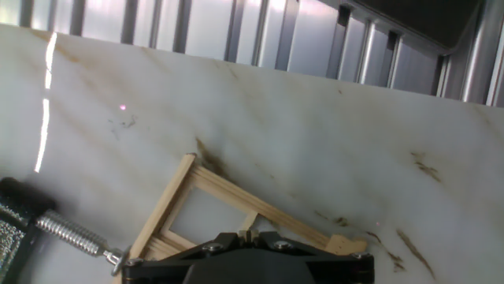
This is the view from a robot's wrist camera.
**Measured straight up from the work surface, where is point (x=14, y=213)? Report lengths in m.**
Its height is 0.023 m.

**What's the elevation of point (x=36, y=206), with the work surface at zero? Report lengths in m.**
It's 0.017 m up.

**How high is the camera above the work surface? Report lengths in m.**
The camera is at 0.276 m.

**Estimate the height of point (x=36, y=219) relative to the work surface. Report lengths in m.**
Its height is 0.019 m.

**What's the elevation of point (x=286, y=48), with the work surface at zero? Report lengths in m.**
Its height is 0.000 m.

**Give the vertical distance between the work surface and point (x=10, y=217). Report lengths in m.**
Its height is 0.022 m.

